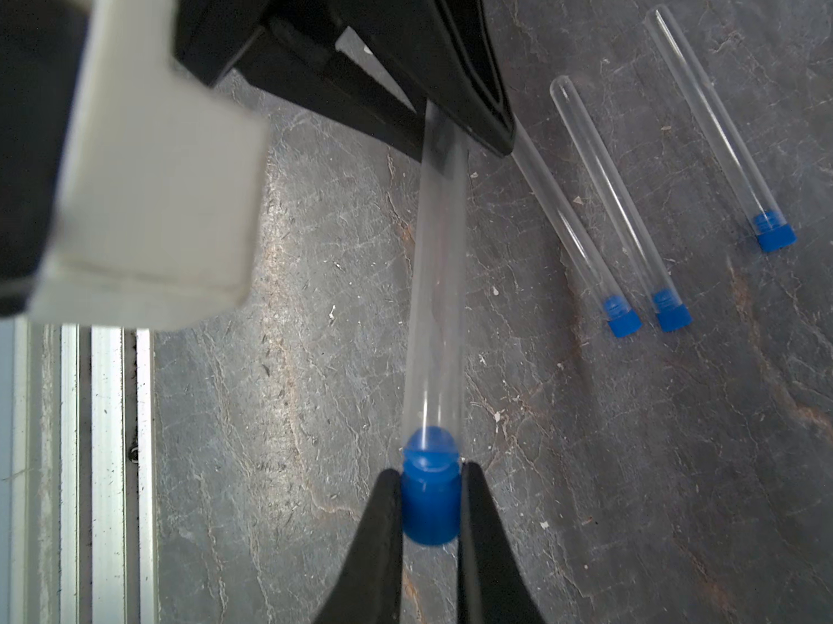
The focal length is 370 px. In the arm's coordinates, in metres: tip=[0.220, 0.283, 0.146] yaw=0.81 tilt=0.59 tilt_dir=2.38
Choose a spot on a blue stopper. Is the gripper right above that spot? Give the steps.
Blue stopper: at (673, 315)
Going straight down, the gripper lands at: (424, 500)
Offset right in the image ≈ 0.147 m
Offset up in the image ≈ 0.050 m
Image right, in the arm's axes = (cos(yaw), sin(yaw)) = (cos(0.81), sin(0.81)) = (0.689, 0.724)
Image up, in the arm's axes = (-sin(yaw), cos(yaw)) = (-0.724, 0.689)
Move = offset right × image right + offset up × image up = 0.147 × (0.689, 0.724) + 0.050 × (-0.724, 0.689) = (0.065, 0.141) m
Goal = tip + move = (0.220, 0.283) + (0.065, 0.141) = (0.285, 0.424) m
Distance to move = √(0.065² + 0.141²) = 0.155 m
Lined up (within 0.02 m)? 0.155 ≥ 0.02, so no
